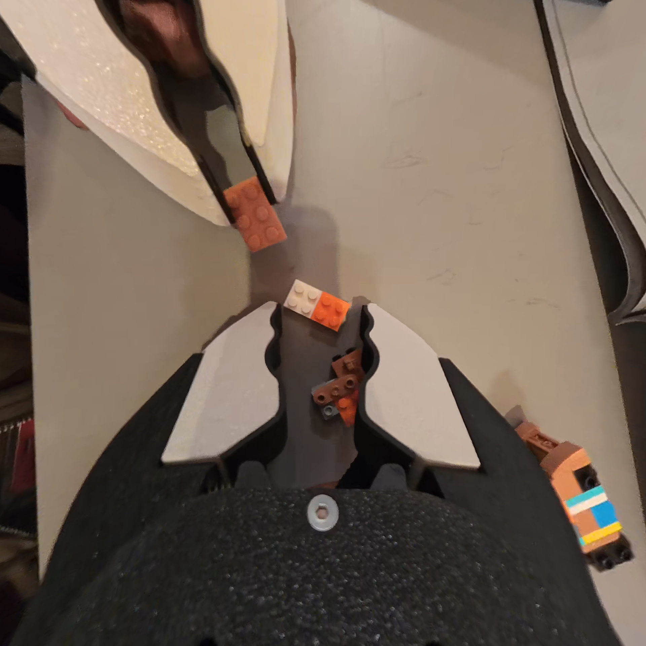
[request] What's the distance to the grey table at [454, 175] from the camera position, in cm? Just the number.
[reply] 14.7
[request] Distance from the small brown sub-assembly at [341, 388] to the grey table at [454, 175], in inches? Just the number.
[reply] 5.1
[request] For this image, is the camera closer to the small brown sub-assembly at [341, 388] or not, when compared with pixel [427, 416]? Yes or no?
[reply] no
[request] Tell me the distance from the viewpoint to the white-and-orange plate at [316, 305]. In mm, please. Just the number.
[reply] 143
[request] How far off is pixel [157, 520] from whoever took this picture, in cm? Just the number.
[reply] 5.2
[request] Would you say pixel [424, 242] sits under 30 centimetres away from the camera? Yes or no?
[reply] yes
